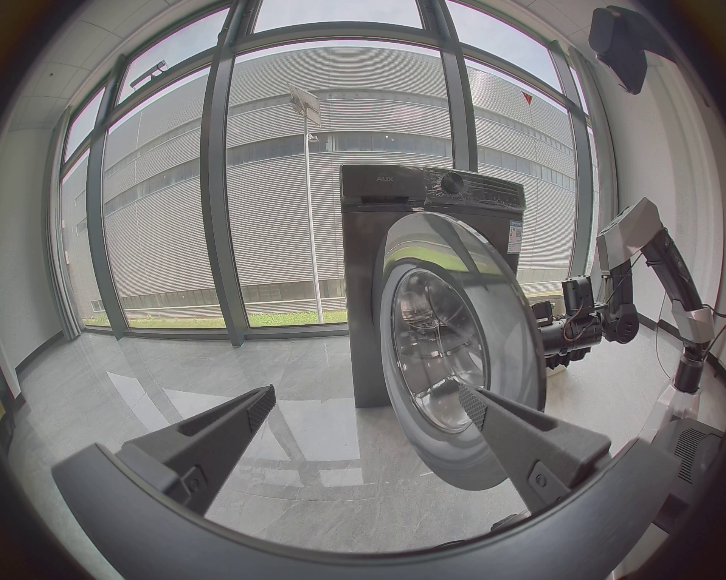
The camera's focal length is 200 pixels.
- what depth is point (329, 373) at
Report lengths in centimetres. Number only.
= 92.1
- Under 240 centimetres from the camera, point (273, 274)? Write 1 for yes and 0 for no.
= 1
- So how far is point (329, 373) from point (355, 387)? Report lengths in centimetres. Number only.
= 30.9
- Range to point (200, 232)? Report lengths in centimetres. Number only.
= 101.3
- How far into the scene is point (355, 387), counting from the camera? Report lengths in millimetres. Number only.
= 654
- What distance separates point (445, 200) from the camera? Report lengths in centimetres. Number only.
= 46.8
